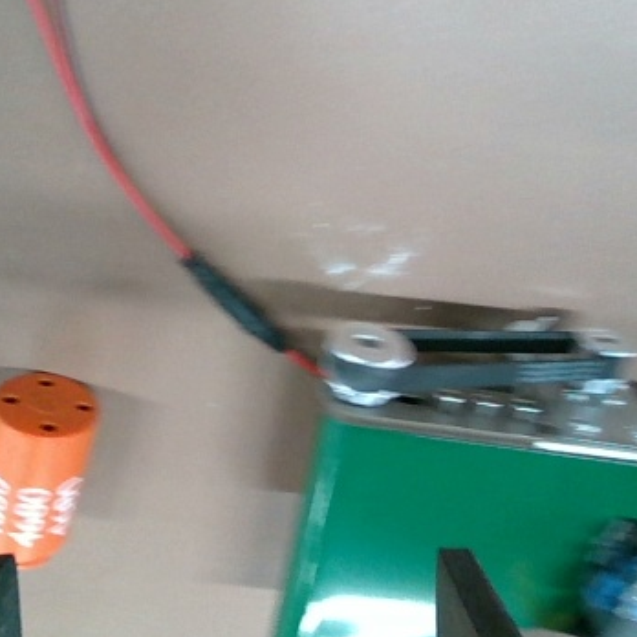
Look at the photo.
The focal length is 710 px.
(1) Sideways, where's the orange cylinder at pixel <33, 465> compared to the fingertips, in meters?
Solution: Left by 0.091 m
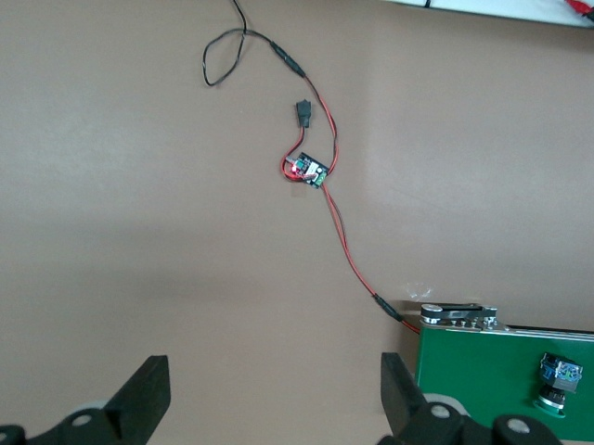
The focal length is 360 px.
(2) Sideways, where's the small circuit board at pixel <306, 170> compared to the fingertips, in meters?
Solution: Right by 0.020 m
